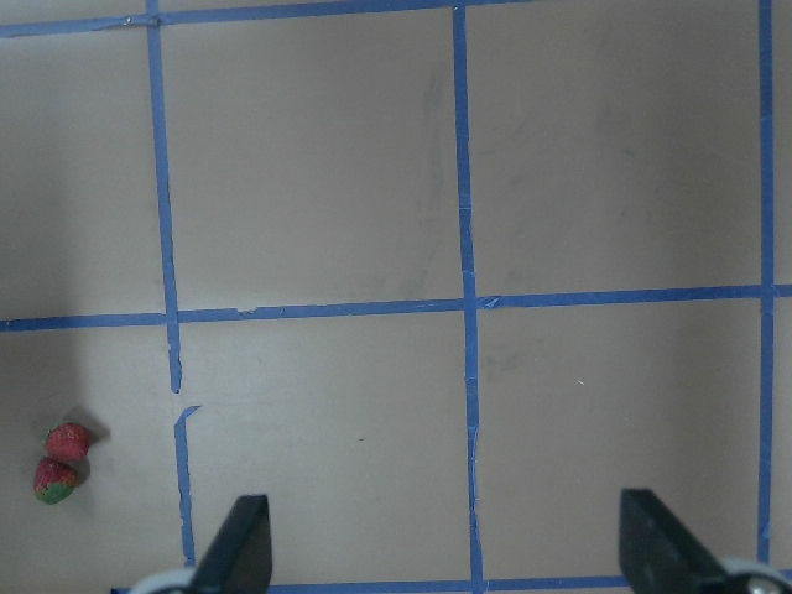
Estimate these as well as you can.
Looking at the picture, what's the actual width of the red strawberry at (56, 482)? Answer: A gripper closing on the red strawberry at (56, 482) needs an opening of about 3.0 centimeters.
